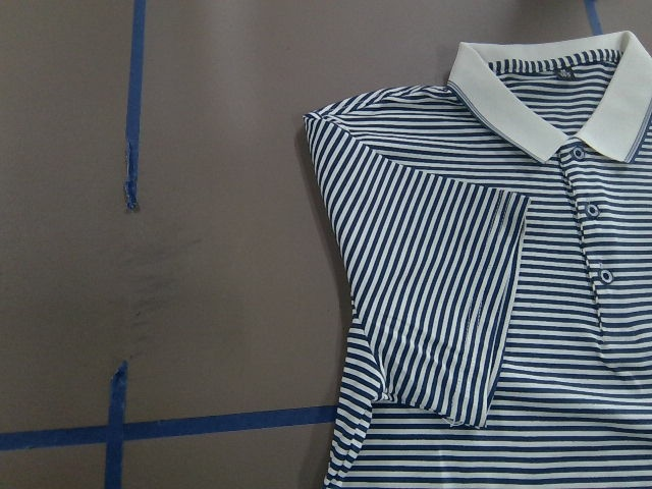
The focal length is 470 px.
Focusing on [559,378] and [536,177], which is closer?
[559,378]

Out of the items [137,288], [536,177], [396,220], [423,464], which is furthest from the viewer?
[536,177]

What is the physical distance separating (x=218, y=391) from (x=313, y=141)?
7.36 inches

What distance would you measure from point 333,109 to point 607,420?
0.941 feet

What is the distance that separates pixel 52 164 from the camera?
1.122 ft

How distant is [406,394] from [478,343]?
0.188 feet

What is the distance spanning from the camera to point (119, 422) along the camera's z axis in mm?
288

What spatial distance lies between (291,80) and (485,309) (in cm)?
23.0

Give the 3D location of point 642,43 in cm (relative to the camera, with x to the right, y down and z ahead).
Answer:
(28.4, -18.4, 42.3)

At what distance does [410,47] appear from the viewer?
403 millimetres

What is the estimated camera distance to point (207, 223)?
335 mm

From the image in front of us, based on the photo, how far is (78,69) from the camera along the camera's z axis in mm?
370

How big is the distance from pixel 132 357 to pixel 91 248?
0.268ft

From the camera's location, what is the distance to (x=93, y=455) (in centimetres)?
28.1

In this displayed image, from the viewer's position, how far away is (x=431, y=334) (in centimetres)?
30.9

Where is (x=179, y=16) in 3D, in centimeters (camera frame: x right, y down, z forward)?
(-12.2, -19.2, 39.4)

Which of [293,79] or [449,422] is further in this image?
[293,79]

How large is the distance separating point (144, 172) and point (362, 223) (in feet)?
0.533

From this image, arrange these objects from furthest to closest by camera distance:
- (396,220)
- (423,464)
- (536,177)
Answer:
(536,177)
(396,220)
(423,464)

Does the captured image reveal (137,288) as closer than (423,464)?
No

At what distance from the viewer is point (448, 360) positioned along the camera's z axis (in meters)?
0.303

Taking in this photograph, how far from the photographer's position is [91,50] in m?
0.377

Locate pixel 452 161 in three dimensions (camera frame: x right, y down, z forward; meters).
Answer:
(0.098, -0.066, 0.367)
